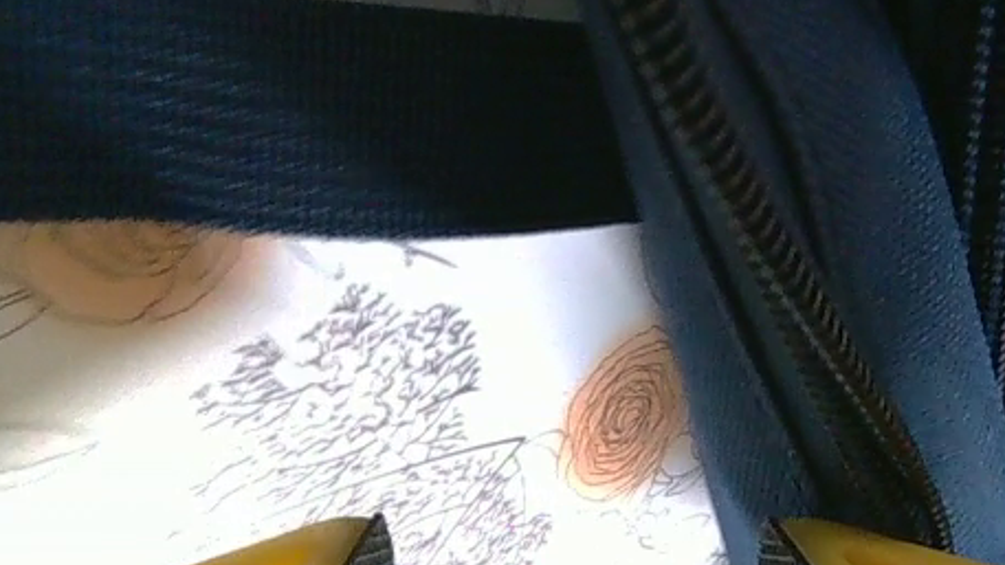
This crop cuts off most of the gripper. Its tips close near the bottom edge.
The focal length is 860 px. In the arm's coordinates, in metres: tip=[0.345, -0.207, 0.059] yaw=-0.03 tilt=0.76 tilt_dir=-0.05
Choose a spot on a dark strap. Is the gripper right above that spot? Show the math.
Dark strap: at (27, 89)
Going straight down, the gripper lands at: (367, 385)
Gap right in the picture ~ -0.031 m
Gap up in the picture ~ 0.051 m
Picture right, in the arm's axes = (cos(yaw), sin(yaw)) = (cos(-0.03), sin(-0.03)) = (1.000, -0.030)
Picture up, in the arm's axes = (-sin(yaw), cos(yaw)) = (0.030, 1.000)
Move = gap right * picture right + gap up * picture up = -0.031 * (1.000, -0.030) + 0.051 * (0.030, 1.000) = (-0.029, 0.052) m
New position = tip + move = (0.345, -0.207) + (-0.029, 0.052) = (0.316, -0.155) m
Distance to move = sqrt((-0.029)**2 + 0.052**2) = 0.060 m
Lined up (within 0.02 m)? 0.060 >= 0.02, so no
